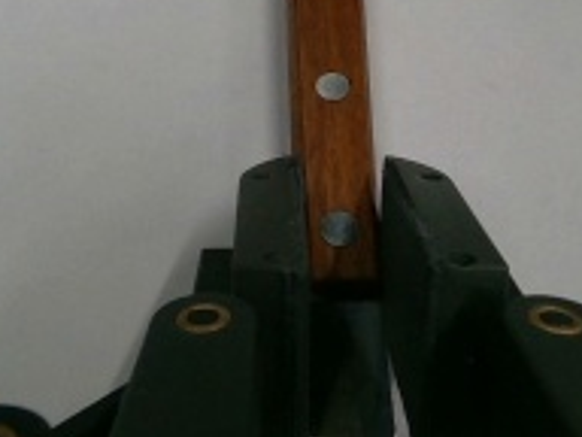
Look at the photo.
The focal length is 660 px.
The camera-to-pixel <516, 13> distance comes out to 13.3 centimeters.
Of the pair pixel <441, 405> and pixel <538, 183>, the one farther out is pixel <538, 183>.
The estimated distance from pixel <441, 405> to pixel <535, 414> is 1.6 centimeters.
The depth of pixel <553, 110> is 12.4 centimeters.
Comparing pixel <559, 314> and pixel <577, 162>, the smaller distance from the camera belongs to pixel <559, 314>.
